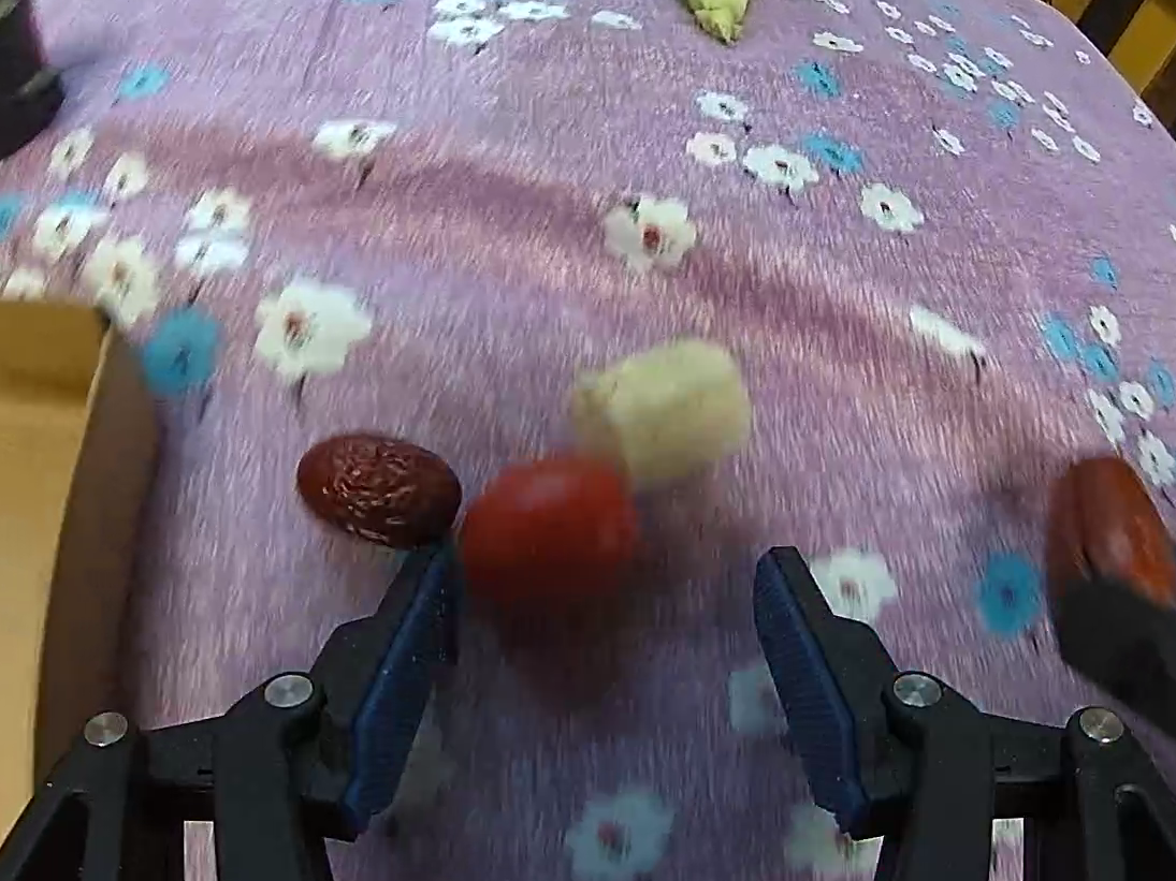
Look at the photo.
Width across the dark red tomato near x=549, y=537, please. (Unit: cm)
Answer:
Around 3.2 centimetres across.
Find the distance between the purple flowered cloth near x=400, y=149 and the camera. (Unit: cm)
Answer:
I'd say 15.8 centimetres.
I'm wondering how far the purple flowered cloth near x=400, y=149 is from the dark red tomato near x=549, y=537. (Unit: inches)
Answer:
Looks like 4.3 inches.
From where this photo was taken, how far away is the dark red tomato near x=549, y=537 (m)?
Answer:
The camera is 0.110 metres from the dark red tomato near x=549, y=537.
